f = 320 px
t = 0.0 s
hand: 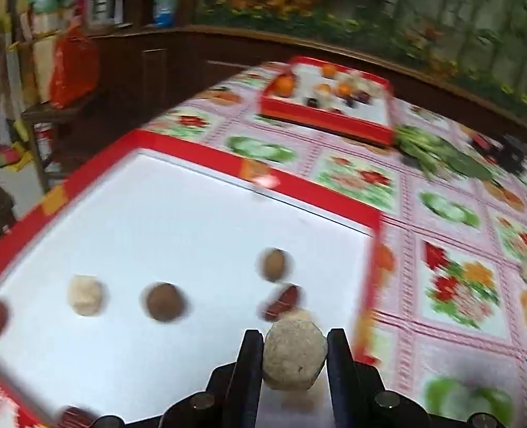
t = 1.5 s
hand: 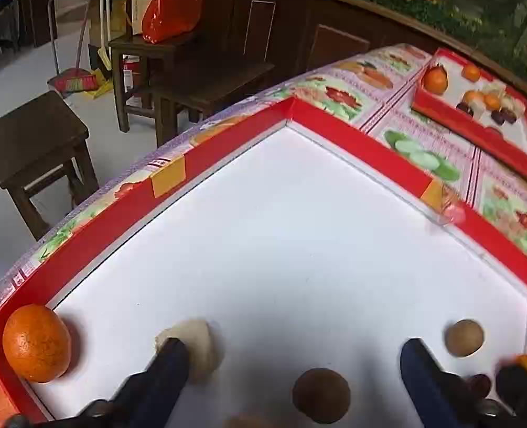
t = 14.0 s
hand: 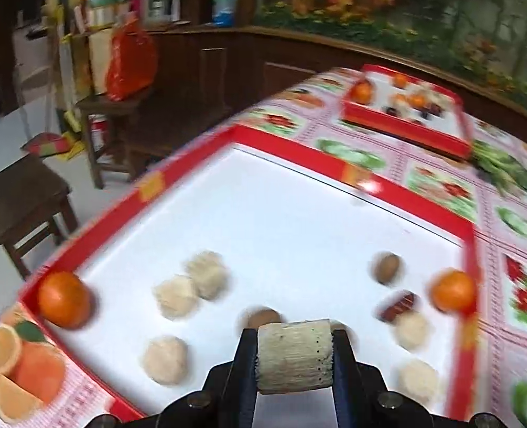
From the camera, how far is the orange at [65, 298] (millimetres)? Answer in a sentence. The orange at [65, 298] lies at roughly 158 mm from the camera.
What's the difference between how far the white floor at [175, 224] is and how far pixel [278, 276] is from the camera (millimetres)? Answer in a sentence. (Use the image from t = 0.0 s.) The front-to-back separation from pixel [278, 276] back to the white floor at [175, 224] is 40 mm.
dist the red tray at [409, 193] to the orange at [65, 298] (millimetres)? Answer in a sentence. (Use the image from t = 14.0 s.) The direct distance between the red tray at [409, 193] and the orange at [65, 298] works out to 285 mm.
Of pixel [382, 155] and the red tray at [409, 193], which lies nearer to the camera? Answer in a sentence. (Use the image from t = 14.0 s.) Checking pixel [382, 155] against the red tray at [409, 193], the one with less depth is the red tray at [409, 193].
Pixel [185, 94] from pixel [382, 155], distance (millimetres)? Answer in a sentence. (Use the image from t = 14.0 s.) Measured in 3D, the distance from pixel [185, 94] to pixel [382, 155] is 1269 mm.
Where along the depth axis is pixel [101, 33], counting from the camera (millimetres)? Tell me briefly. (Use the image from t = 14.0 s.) From the lens, pixel [101, 33] is about 1121 mm away.
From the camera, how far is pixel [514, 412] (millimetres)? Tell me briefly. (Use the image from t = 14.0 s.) The picture puts pixel [514, 412] at a depth of 143 mm.
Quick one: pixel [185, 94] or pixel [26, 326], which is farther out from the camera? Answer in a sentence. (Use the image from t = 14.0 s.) Measured from the camera, the farther of pixel [26, 326] and pixel [185, 94] is pixel [185, 94].
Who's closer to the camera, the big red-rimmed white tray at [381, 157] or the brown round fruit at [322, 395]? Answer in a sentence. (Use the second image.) Depth-wise, of the big red-rimmed white tray at [381, 157] and the brown round fruit at [322, 395], the nearer is the brown round fruit.
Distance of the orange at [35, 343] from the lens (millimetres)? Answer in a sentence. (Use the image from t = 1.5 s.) The orange at [35, 343] lies at roughly 99 mm from the camera.
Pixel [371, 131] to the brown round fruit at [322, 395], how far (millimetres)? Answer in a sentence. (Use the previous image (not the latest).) The segment joining pixel [371, 131] and the brown round fruit at [322, 395] has a length of 250 mm.
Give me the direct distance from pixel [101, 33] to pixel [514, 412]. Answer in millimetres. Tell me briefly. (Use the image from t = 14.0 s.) Pixel [101, 33] and pixel [514, 412] sit about 1619 mm from each other.
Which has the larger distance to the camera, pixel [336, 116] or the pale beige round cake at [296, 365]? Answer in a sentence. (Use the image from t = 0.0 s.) Of pixel [336, 116] and the pale beige round cake at [296, 365], the one with the larger depth is pixel [336, 116].
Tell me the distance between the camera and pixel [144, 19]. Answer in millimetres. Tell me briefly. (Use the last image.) The scene depth at pixel [144, 19] is 1390 mm.
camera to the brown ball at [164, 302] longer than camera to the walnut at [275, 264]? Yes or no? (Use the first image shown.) no
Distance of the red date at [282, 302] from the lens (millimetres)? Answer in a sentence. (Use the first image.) The estimated depth of the red date at [282, 302] from the camera is 201 mm.
